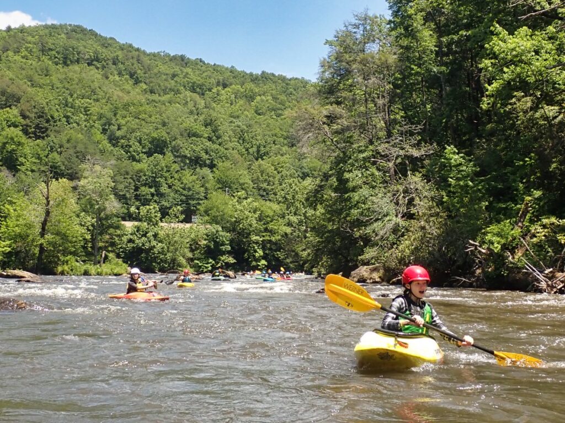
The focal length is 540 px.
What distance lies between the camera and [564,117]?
1588 cm

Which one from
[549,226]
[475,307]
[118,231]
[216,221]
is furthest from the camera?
[216,221]

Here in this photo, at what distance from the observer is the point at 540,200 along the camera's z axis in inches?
648

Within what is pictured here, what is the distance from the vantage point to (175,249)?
156 ft

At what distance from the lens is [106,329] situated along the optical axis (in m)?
8.21

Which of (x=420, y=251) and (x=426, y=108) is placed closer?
(x=420, y=251)

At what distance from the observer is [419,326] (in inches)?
236

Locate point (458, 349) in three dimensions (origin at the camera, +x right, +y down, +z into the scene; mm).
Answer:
(2267, 1783, 6961)

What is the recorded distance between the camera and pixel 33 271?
115 feet

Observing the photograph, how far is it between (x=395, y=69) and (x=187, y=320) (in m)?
19.3

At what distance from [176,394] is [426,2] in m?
23.6

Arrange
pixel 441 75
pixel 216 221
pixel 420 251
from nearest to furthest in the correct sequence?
pixel 420 251, pixel 441 75, pixel 216 221

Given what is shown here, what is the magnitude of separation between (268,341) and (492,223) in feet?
41.0

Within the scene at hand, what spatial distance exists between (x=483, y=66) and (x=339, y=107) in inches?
373

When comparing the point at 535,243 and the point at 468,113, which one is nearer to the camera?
the point at 535,243

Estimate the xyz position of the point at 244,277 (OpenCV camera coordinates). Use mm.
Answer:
(-2530, 4414, 36125)

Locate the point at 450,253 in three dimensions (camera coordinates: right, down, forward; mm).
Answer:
(5974, 1481, 19188)

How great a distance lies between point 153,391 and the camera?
463 centimetres

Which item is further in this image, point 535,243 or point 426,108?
point 426,108

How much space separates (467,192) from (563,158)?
3.80m

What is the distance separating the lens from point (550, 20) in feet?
62.6

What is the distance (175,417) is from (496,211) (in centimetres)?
1674

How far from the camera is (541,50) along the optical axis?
16.8m
